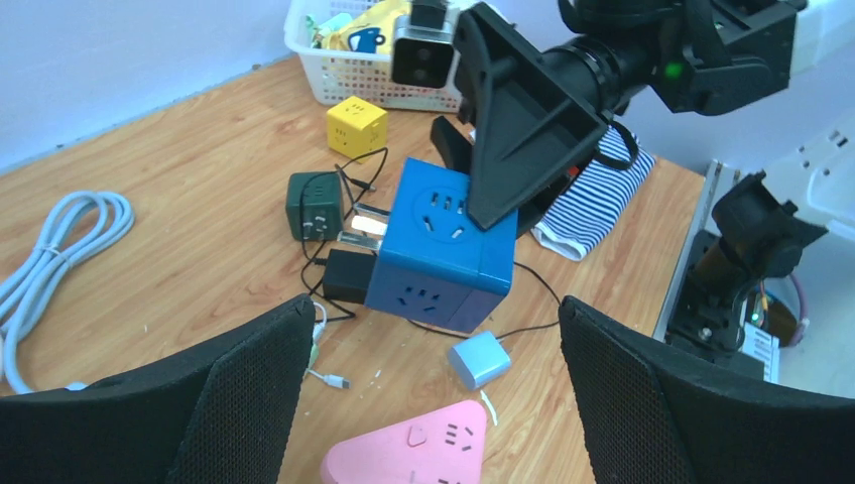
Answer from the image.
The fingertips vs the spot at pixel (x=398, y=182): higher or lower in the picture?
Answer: lower
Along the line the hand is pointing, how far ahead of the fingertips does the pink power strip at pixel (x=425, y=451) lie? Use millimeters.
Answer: 10
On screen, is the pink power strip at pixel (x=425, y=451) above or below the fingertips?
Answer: below
